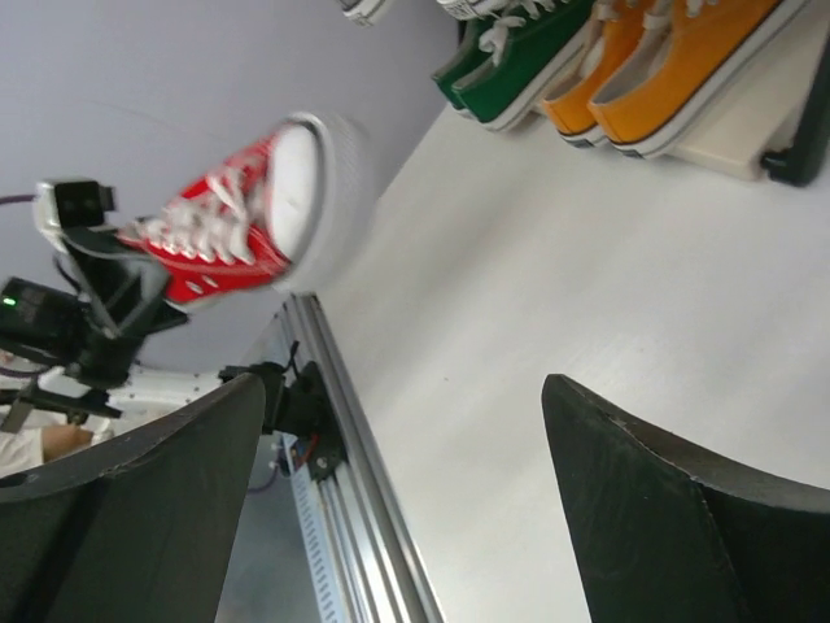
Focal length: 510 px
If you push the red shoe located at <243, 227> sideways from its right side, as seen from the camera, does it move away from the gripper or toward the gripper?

away from the gripper

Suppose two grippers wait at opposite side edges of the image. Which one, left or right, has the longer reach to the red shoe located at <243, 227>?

right

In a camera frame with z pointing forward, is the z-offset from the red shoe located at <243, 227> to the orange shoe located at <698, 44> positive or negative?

positive

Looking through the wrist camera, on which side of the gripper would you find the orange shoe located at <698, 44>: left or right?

right

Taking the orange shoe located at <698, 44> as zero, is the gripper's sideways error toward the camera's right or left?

left

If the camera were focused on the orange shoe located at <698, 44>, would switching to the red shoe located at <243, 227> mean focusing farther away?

no

